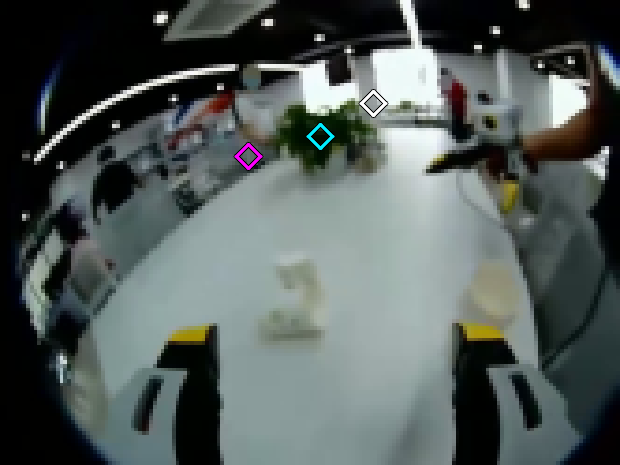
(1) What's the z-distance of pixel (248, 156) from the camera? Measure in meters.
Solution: It's about 1.36 m away.
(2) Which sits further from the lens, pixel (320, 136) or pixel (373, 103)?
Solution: Pixel (373, 103), it's more distant.
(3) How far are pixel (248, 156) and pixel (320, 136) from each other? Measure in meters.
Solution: ~0.97 m
